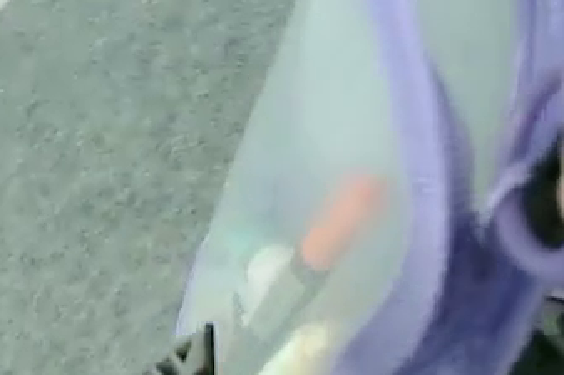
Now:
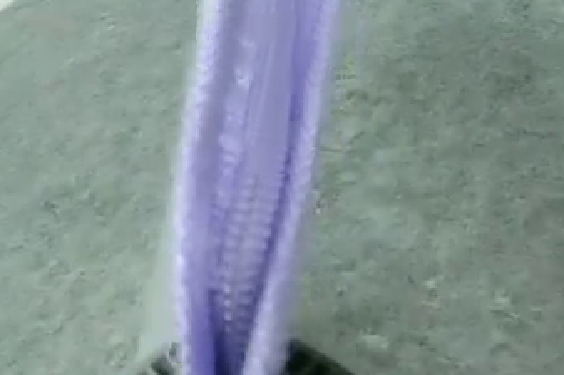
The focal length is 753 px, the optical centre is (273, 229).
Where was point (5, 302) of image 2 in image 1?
[48, 317]
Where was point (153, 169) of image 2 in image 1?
[197, 164]
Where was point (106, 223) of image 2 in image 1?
[150, 227]
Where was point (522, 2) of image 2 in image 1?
out of view
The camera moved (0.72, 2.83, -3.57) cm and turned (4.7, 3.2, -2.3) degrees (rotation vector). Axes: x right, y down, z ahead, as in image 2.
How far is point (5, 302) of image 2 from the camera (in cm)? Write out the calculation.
In image 1: (48, 317)
Lens distortion: small
Without the rotation = (48, 317) rotated by (-4.7, -3.2, 2.3) degrees = (-7, 372)
Shift in y = 372 - 302 = 70 px
Pixels from centre = 372 - 229 = 143 px
Depth = (focal length * move down - pixels from centre * move ahead) / shift = (753 * 2.83 - 143 * (-3.57)) / 70 = (2130.99 - (-510.51)) / 70 = 2641.5 / 70 = 37.7 cm
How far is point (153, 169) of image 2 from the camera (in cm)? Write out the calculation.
In image 1: (197, 164)
Lens distortion: small
Without the rotation = (197, 164) rotated by (-4.7, -3.2, 2.3) degrees = (156, 222)
Shift in y = 222 - 169 = 53 px
Pixels from centre = 222 - 229 = -7 px
Depth = (focal length * move down - pixels from centre * move ahead) / shift = (753 * 2.83 - (-7) * (-3.57)) / 53 = (2130.99 - 24.99) / 53 = 2106 / 53 = 39.7 cm
